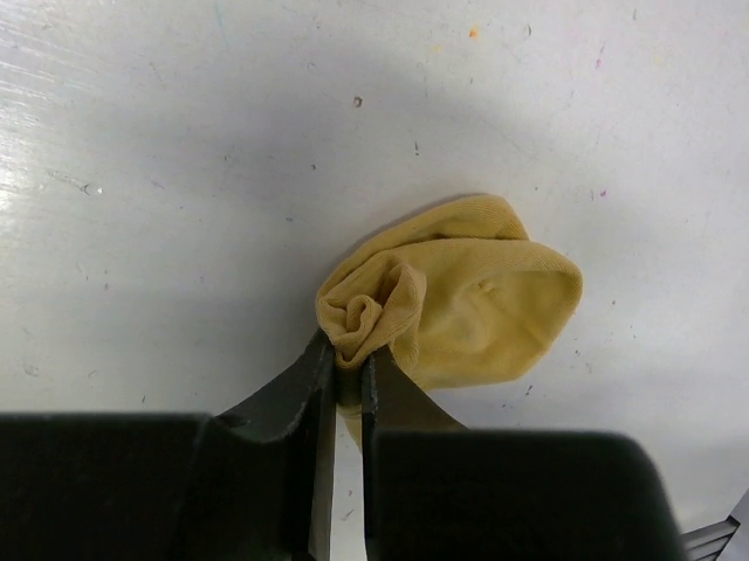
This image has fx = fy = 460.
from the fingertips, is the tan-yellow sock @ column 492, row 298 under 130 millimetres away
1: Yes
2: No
1
